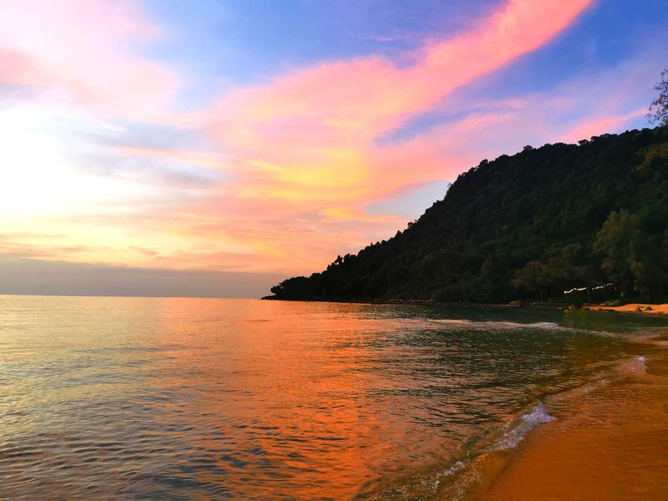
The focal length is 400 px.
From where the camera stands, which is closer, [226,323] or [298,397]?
[298,397]

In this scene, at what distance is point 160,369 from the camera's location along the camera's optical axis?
83.0 ft

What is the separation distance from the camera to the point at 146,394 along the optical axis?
18297 millimetres

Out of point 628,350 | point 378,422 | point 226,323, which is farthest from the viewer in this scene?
point 226,323

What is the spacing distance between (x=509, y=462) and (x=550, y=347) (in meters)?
28.1

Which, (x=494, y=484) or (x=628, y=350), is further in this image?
(x=628, y=350)

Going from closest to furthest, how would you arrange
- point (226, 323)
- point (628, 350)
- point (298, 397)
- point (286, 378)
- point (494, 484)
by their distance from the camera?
point (494, 484), point (298, 397), point (286, 378), point (628, 350), point (226, 323)

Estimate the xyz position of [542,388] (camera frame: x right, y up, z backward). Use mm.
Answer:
(9620, -6383, -18578)

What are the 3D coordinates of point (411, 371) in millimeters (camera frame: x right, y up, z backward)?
(4734, -7400, -24719)

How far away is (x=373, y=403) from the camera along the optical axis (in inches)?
653

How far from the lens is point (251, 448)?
11.4 meters

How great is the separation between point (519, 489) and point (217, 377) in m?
18.0

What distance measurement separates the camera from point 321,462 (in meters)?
10.4

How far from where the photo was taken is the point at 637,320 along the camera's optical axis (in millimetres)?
62156

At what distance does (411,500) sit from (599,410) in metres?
9.64

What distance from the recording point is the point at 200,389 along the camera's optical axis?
19.2 metres

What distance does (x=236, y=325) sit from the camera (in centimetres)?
6969

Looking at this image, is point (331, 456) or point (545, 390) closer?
point (331, 456)

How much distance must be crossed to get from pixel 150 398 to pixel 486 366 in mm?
19534

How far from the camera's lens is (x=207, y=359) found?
1165 inches

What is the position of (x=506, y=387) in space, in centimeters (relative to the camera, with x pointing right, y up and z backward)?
(827, -656, -1933)

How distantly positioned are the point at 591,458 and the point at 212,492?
28.5 feet

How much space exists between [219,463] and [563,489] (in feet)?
25.8
